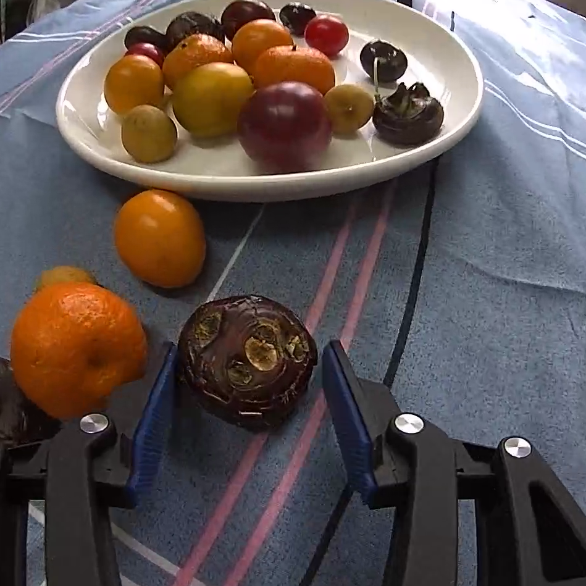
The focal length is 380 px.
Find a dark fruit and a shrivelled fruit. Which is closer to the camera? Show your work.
Dark fruit: pixel (283, 126), depth ≈ 14.4 cm
Shrivelled fruit: pixel (245, 352), depth ≈ 10.9 cm
Comparison: 10.9 < 14.4
Closer: shrivelled fruit
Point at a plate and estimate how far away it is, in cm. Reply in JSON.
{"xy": [461, 87], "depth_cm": 17.2}
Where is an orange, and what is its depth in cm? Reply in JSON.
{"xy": [77, 338], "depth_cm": 9.7}
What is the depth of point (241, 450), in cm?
10.9
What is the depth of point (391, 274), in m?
0.14
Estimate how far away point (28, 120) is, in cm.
23.1
